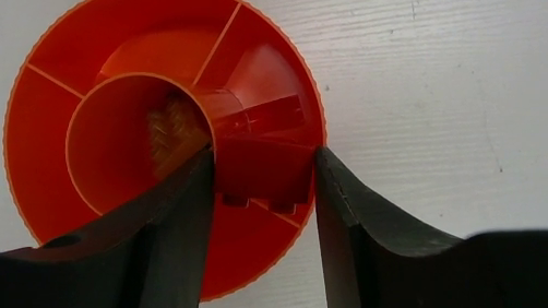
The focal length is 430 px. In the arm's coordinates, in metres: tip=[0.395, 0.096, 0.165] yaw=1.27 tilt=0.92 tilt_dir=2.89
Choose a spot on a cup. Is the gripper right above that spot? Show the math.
Cup: pixel (108, 137)
Spot straight below the gripper: (264, 157)
Error right in the picture ≈ -0.075 m
Error up in the picture ≈ 0.006 m
Picture right, in the arm's axes = (cos(yaw), sin(yaw)) = (cos(1.27), sin(1.27)) = (0.296, 0.955)
Picture up, in the arm's axes = (-sin(yaw), cos(yaw)) = (-0.955, 0.296)
Move = error right × picture right + error up × picture up = -0.075 × (0.296, 0.955) + 0.006 × (-0.955, 0.296) = (-0.028, -0.070) m
New position = tip + move = (0.395, 0.096) + (-0.028, -0.070) = (0.367, 0.026) m
Length of the move = √((-0.028)² + (-0.070)²) = 0.075 m
Lined up (within 0.02 m)? 0.075 ≥ 0.02, so no
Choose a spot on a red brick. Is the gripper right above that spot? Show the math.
Red brick: pixel (255, 177)
Spot straight below the gripper: (264, 157)
Error right in the picture ≈ -0.003 m
Error up in the picture ≈ -0.007 m
Picture right, in the arm's axes = (cos(yaw), sin(yaw)) = (cos(1.27), sin(1.27)) = (0.296, 0.955)
Picture up, in the arm's axes = (-sin(yaw), cos(yaw)) = (-0.955, 0.296)
Move = error right × picture right + error up × picture up = -0.003 × (0.296, 0.955) + (-0.007) × (-0.955, 0.296) = (0.006, -0.005) m
New position = tip + move = (0.395, 0.096) + (0.006, -0.005) = (0.401, 0.091) m
Length of the move = √(0.006² + (-0.005)²) = 0.008 m
Lined up (within 0.02 m)? 0.008 < 0.02, so yes
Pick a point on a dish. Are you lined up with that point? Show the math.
Dish: pixel (48, 55)
Spot straight below the gripper: (264, 157)
Error right in the picture ≈ -0.105 m
Error up in the picture ≈ 0.044 m
Picture right, in the arm's axes = (cos(yaw), sin(yaw)) = (cos(1.27), sin(1.27)) = (0.296, 0.955)
Picture up, in the arm's axes = (-sin(yaw), cos(yaw)) = (-0.955, 0.296)
Move = error right × picture right + error up × picture up = -0.105 × (0.296, 0.955) + 0.044 × (-0.955, 0.296) = (-0.073, -0.087) m
New position = tip + move = (0.395, 0.096) + (-0.073, -0.087) = (0.322, 0.009) m
Length of the move = √((-0.073)² + (-0.087)²) = 0.114 m
Lined up (within 0.02 m)? 0.114 ≥ 0.02, so no
